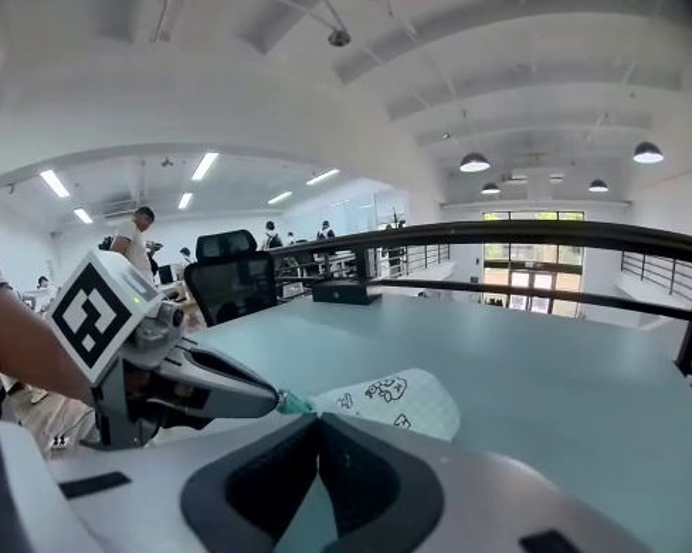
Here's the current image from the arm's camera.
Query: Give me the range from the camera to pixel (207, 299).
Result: about 104.9 centimeters
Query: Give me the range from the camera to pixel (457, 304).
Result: about 69.3 centimeters
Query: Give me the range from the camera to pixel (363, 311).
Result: about 70.1 centimeters
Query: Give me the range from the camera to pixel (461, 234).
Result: about 75.1 centimeters
